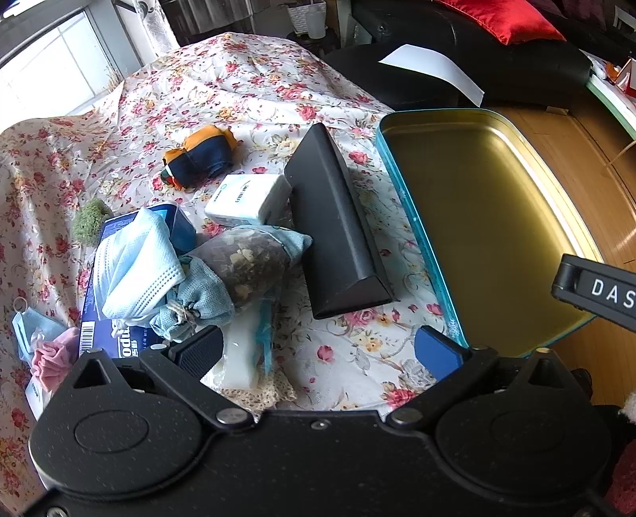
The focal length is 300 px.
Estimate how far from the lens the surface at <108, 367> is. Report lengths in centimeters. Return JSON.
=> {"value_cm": 6.7}
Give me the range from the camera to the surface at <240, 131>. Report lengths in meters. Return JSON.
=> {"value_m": 0.331}
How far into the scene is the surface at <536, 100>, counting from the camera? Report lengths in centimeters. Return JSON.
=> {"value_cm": 80.3}
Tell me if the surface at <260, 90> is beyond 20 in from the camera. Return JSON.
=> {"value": false}
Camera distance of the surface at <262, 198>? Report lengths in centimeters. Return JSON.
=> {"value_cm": 23.6}
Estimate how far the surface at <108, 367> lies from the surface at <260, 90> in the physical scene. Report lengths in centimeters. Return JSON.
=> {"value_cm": 43.7}
